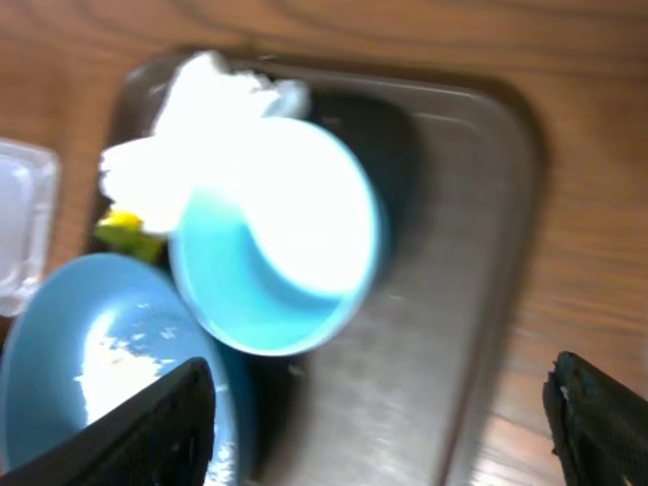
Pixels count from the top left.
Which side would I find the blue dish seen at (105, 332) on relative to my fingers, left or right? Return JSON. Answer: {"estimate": "left"}
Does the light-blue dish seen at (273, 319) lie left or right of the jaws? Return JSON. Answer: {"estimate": "left"}
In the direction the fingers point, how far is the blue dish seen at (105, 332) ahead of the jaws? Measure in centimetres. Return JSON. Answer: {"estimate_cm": 19.8}
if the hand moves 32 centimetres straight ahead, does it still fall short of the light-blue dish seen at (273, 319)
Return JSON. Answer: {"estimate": false}
